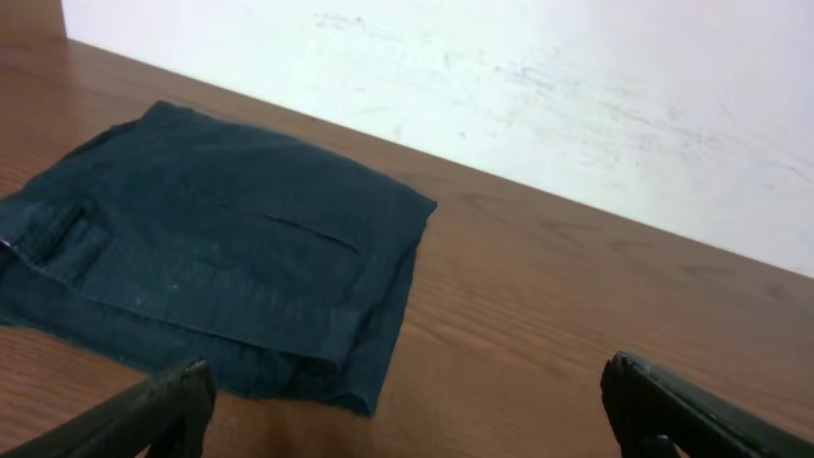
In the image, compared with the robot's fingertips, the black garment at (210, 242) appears higher.
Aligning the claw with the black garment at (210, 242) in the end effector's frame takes 0.13 m to the left and 0.05 m down.
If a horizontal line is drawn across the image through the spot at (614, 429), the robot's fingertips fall above it.
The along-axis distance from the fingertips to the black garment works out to 0.17 m.
